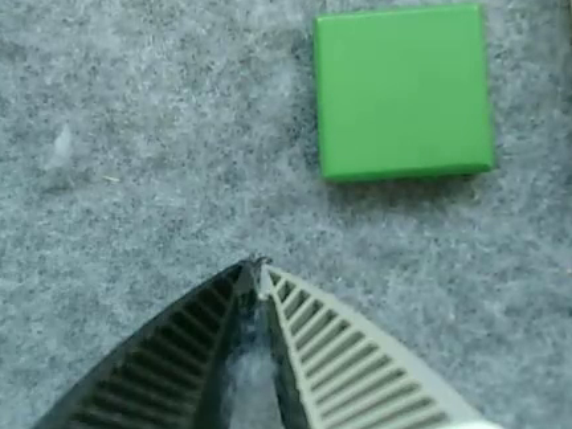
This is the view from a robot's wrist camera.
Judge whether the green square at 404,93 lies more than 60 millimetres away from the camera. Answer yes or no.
Yes
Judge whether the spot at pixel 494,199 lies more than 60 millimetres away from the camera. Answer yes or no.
Yes
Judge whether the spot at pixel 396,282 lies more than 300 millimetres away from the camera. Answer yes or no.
No
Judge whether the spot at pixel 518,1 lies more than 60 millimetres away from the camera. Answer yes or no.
Yes
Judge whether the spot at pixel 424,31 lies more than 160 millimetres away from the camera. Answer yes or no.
No
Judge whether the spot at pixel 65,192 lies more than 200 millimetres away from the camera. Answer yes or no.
No
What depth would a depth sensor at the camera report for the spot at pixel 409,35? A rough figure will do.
Approximately 121 millimetres
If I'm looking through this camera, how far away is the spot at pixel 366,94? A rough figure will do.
Approximately 122 millimetres
